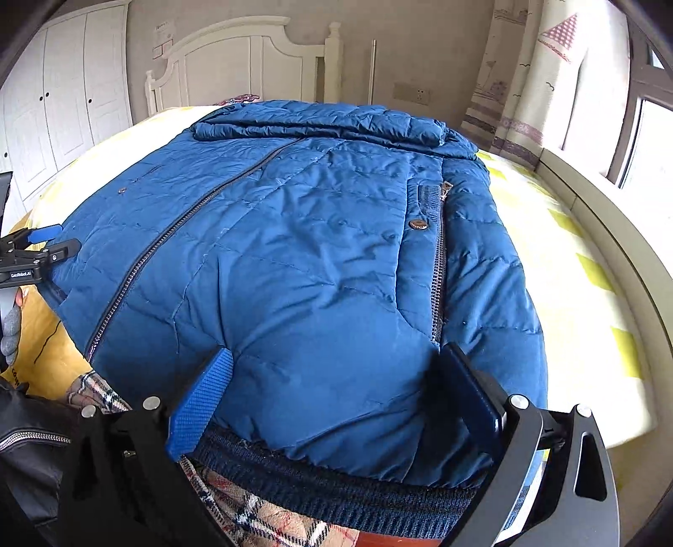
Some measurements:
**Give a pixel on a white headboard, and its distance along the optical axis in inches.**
x=247, y=67, 40.0 in

